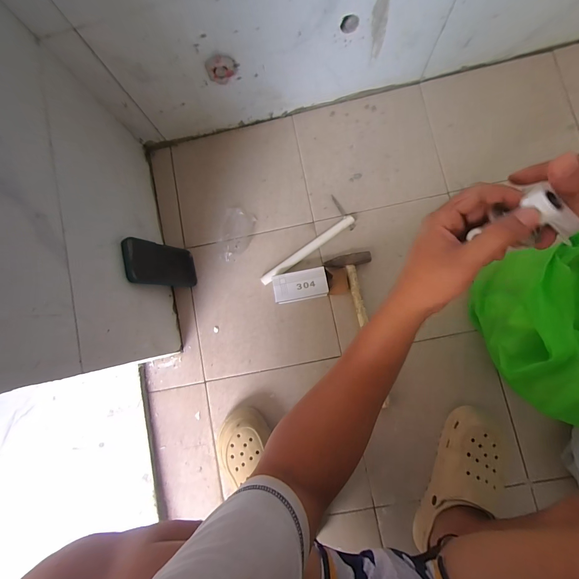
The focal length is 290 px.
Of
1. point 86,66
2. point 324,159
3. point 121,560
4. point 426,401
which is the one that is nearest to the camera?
point 121,560

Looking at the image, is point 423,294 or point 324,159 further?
point 324,159

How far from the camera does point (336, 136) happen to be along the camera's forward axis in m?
0.667

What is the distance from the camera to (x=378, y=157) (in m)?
0.663

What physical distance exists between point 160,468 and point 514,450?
70.4 centimetres

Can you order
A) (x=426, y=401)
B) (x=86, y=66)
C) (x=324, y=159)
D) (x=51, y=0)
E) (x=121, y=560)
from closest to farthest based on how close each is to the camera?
(x=121, y=560) → (x=51, y=0) → (x=86, y=66) → (x=426, y=401) → (x=324, y=159)

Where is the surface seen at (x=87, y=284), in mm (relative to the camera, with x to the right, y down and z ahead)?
(-282, -7, 409)

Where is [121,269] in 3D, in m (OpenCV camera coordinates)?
(-0.285, -0.034, 0.498)

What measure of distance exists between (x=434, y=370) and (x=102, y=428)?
695 millimetres

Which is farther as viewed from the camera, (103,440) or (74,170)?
(103,440)

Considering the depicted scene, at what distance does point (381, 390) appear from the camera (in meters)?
0.313

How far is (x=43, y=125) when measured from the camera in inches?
15.78

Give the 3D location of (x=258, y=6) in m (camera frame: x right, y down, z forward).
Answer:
(-0.047, -0.425, 0.439)

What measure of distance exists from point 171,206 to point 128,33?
30.9cm

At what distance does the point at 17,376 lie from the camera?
0.291 m

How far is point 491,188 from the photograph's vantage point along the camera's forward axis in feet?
0.844

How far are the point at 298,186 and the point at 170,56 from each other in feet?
1.051

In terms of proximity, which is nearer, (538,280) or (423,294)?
(423,294)

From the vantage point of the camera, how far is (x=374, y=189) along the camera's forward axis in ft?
2.148

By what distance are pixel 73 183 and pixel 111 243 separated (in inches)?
4.08

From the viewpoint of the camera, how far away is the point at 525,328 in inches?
17.85

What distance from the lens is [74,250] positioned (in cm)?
40.0

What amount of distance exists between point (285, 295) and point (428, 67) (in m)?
0.580
